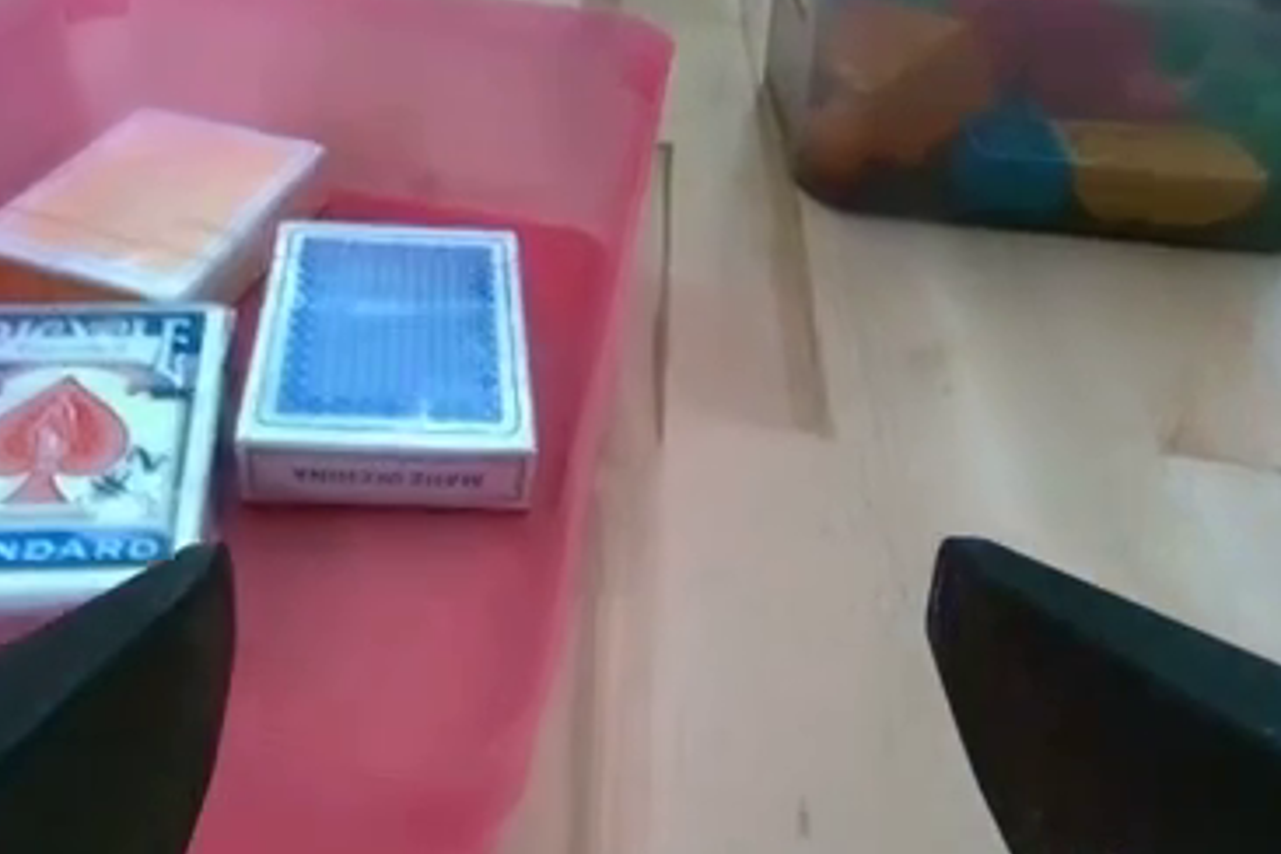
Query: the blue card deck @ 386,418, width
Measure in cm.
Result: About 6.4 cm.
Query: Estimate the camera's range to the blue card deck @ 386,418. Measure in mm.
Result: Maybe 254 mm.
